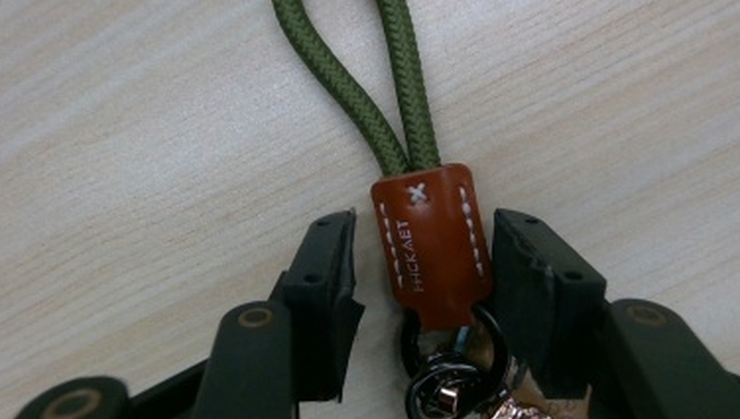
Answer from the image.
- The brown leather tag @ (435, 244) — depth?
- Roughly 98 mm
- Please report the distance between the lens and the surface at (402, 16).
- Roughly 100 mm
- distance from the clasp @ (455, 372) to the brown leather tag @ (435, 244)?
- Roughly 28 mm
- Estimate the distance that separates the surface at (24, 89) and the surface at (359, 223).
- Roughly 90 mm
